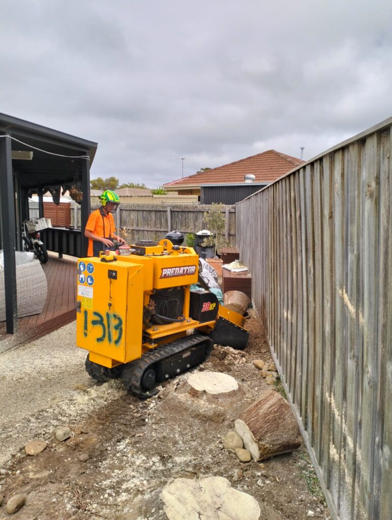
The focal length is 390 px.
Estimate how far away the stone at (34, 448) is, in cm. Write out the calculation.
Opposite edges: (24, 451), (46, 443)
Actual span ~ 17.5 cm
Span in the image = sqrt((46 - 24)**2 + (451 - 443)**2) = 23 px
Distance = focal length * actual span / span in the image = 390 * 17.5 / 23 = 296.7 cm
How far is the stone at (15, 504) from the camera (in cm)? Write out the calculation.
Opposite edges: (6, 512), (24, 495)
Actual span ~ 14.7 cm
Span in the image = sqrt((24 - 6)**2 + (512 - 495)**2) = 25 px
Distance = focal length * actual span / span in the image = 390 * 14.7 / 25 = 229.3 cm
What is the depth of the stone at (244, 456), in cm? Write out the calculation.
Opposite edges: (235, 455), (251, 455)
Actual span ~ 10.8 cm
Span in the image = 251 - 235 = 16 px
Distance = focal length * actual span / span in the image = 390 * 10.8 / 16 = 263.2 cm
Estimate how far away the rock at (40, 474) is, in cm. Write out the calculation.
Opposite edges: (28, 476), (50, 474)
Actual span ~ 14.5 cm
Span in the image = sqrt((50 - 28)**2 + (476 - 474)**2) = 22 px
Distance = focal length * actual span / span in the image = 390 * 14.5 / 22 = 257.0 cm
